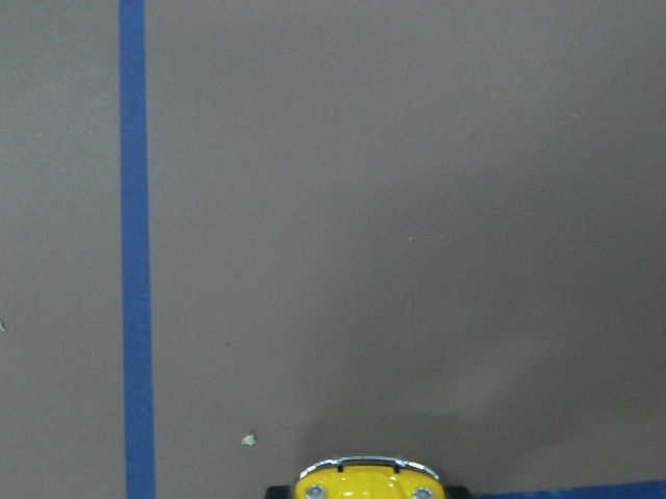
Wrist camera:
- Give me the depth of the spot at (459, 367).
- Roughly 16.8 cm from the viewpoint.
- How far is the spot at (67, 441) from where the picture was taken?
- Maybe 17.0 cm.
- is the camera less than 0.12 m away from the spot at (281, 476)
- no
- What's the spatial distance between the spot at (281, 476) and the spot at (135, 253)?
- 9.6 cm or so.
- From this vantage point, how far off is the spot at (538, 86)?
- Estimated at 18.2 cm.
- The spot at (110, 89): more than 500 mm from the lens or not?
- no
